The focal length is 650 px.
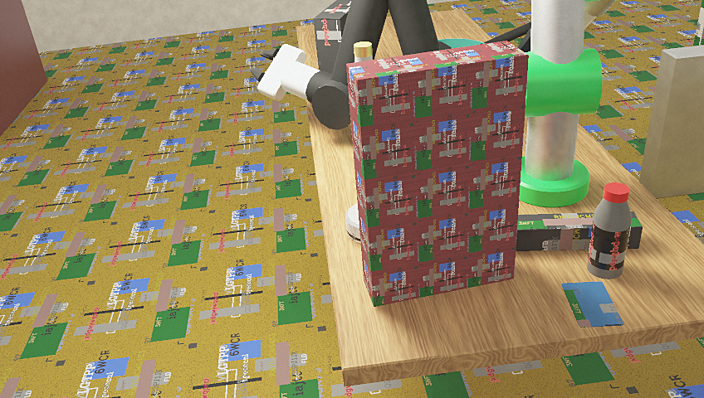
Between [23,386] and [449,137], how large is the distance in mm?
1427

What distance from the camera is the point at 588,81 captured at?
0.94 m

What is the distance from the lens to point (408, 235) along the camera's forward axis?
0.81 meters

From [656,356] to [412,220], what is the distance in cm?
109.9

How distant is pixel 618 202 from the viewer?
81.5 centimetres

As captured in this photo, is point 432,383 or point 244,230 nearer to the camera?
point 432,383

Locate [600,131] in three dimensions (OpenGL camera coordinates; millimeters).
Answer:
(1022, 278, -2671)

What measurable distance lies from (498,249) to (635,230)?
0.692ft

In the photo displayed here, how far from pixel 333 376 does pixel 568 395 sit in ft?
1.83

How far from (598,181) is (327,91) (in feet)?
1.66

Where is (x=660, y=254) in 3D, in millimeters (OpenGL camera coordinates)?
(430, -77, -905)

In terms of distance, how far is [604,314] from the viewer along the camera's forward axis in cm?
80.8

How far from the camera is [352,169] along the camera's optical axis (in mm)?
1188

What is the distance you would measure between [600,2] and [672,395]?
0.93m

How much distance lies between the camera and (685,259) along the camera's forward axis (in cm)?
89.0

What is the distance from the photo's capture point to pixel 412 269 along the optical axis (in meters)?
0.84

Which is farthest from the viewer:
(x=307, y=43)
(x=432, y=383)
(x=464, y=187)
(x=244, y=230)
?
(x=244, y=230)

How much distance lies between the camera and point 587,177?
103.4cm

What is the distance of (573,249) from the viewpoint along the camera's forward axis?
0.93 metres

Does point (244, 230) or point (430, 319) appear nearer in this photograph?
point (430, 319)

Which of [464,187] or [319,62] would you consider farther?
[319,62]

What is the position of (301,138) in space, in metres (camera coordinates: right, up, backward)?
(-0.218, 0.261, -2.823)

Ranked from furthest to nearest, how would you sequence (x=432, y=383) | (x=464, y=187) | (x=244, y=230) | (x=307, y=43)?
(x=244, y=230), (x=307, y=43), (x=432, y=383), (x=464, y=187)
